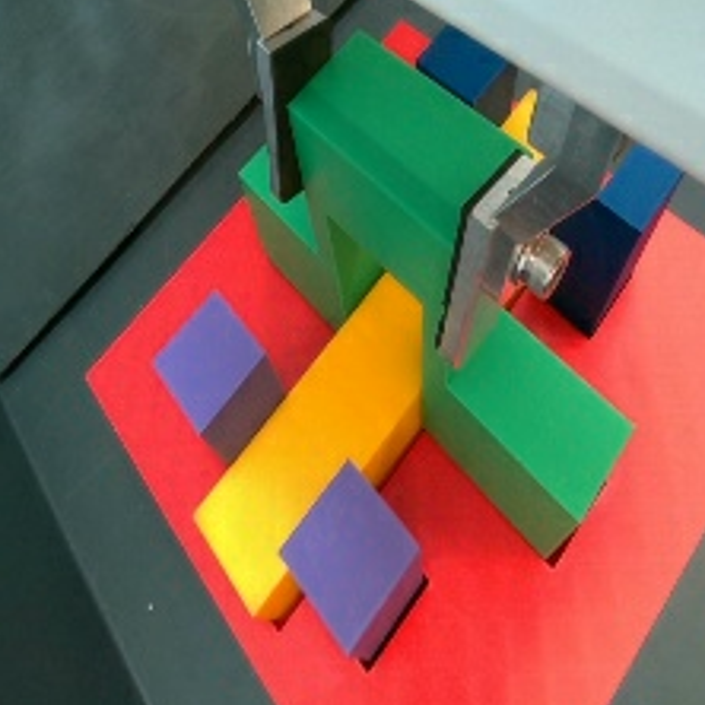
Input: Check whether the distance from the camera to pixel (462, 519) is below 30 cm.
Output: yep
Input: Say the depth of pixel (506, 493). Use a full sentence.
Output: Pixel (506, 493) appears at a camera distance of 18.3 cm.
Input: Estimate depth: pixel (522, 570). Use a full sentence.
Output: The distance from the camera to pixel (522, 570) is 18.6 cm.
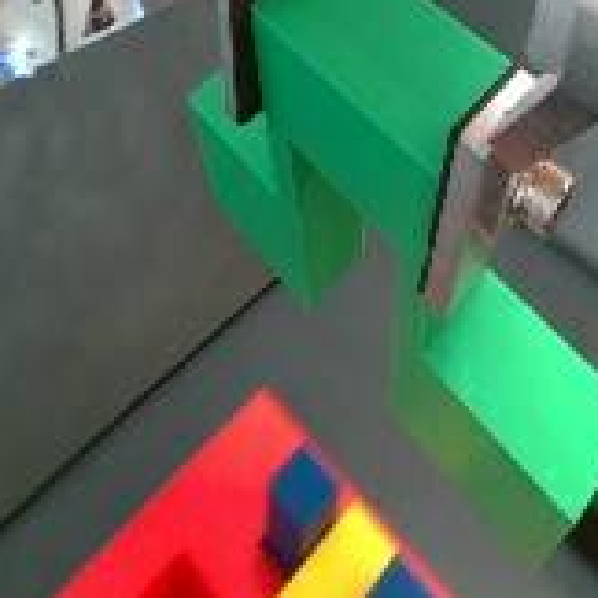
Input: Check whether the distance from the camera to pixel (282, 533) is below 77 cm.
Output: yep
Input: Say the depth of pixel (289, 267). Use a full sentence.
Output: Pixel (289, 267) appears at a camera distance of 22.5 cm.
Input: Estimate depth: pixel (319, 234). Use a full sentence.
Output: The distance from the camera to pixel (319, 234) is 21.1 cm.
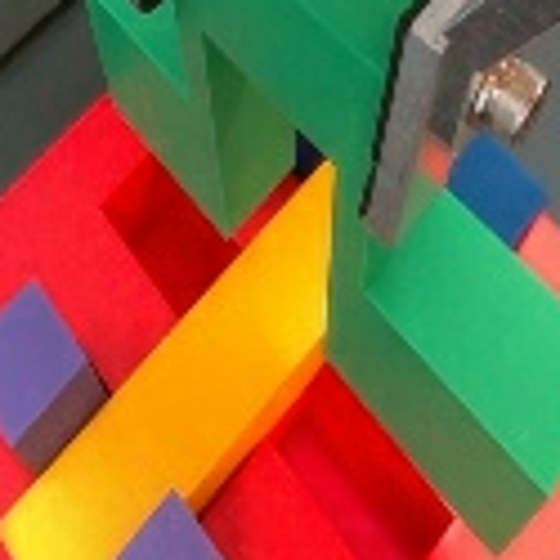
Input: Check whether the distance from the camera to pixel (118, 168) is below 20 cm.
Output: nope
Input: Say the depth of pixel (78, 20). Use a full sentence.
Output: Pixel (78, 20) appears at a camera distance of 38.9 cm.
Input: Estimate depth: pixel (15, 351). Use a full sentence.
Output: The distance from the camera to pixel (15, 351) is 21.5 cm.
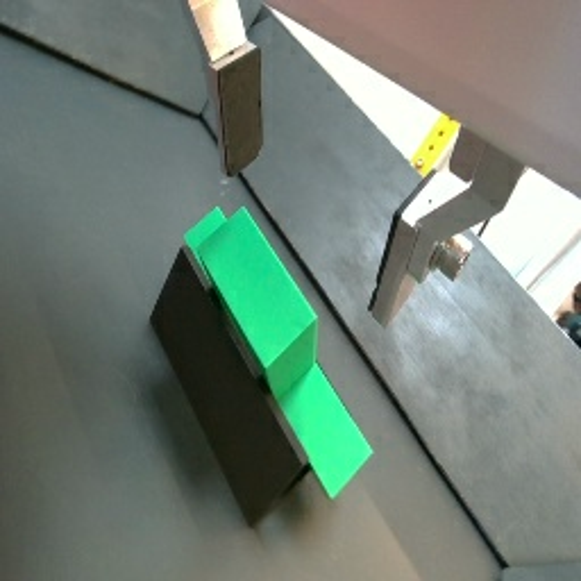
Input: Check whether the distance from the camera to pixel (266, 194) is below 20 cm.
Output: nope
Input: Say the depth of pixel (357, 291). Use a full sentence.
Output: Pixel (357, 291) appears at a camera distance of 42.1 cm.
Input: Estimate depth: pixel (187, 32). Use a full sentence.
Output: The distance from the camera to pixel (187, 32) is 48.3 cm.
